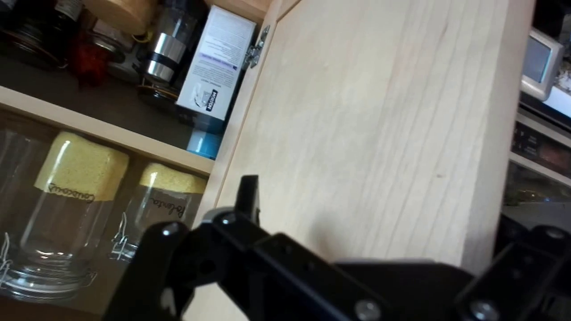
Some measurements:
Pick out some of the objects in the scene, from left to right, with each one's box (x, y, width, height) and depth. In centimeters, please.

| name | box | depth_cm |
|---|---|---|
| glass clip-top jar | [0, 132, 128, 169] | 44.0 |
| glass clip-top jar | [0, 113, 52, 175] | 45.0 |
| glass clip-top jar | [110, 163, 96, 99] | 48.4 |
| white cardboard box | [176, 6, 80, 117] | 47.4 |
| blue container | [186, 129, 36, 31] | 59.1 |

